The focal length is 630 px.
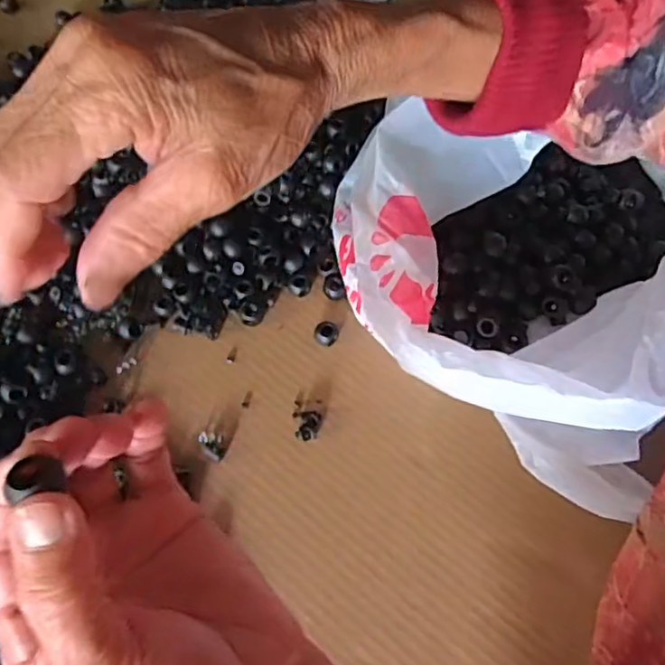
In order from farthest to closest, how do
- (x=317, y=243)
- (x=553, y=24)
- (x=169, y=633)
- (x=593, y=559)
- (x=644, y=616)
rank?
1. (x=317, y=243)
2. (x=593, y=559)
3. (x=644, y=616)
4. (x=553, y=24)
5. (x=169, y=633)

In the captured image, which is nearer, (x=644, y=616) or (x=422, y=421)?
(x=644, y=616)

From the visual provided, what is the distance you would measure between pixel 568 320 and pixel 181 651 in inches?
10.81

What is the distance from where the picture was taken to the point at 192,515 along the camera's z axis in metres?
0.240

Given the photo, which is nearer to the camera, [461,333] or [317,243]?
[461,333]

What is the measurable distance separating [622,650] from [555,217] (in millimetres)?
235

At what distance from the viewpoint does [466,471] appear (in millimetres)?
380

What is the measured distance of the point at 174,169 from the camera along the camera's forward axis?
0.176 m

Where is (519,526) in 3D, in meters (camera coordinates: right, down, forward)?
(0.104, 0.107, 0.368)

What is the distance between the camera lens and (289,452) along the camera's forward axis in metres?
0.379

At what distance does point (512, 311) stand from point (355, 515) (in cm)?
14.8

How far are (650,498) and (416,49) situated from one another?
10.41 inches

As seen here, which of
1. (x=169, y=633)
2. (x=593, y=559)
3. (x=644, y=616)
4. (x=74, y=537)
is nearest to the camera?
(x=74, y=537)

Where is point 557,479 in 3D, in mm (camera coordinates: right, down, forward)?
(122, 79, 357)

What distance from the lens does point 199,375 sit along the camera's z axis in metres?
0.398

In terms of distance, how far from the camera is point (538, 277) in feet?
1.223

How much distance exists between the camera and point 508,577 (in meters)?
0.356

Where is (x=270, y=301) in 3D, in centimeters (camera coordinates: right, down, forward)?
(-4.1, -2.2, 41.5)

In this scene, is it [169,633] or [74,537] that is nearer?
[74,537]

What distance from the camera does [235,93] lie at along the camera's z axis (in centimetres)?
17.0

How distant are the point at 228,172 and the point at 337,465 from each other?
238mm

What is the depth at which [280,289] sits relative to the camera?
1.369 ft

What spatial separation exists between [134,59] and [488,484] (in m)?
0.306
